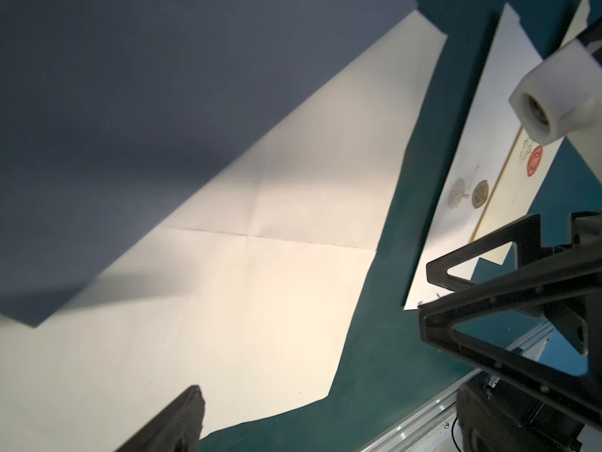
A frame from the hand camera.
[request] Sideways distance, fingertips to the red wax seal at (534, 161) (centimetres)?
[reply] right: 22.4 centimetres
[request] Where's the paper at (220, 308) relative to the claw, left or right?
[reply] left
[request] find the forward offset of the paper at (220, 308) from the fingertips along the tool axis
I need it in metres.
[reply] approx. 0.047 metres
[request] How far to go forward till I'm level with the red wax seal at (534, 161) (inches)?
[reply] approx. 8.8 inches
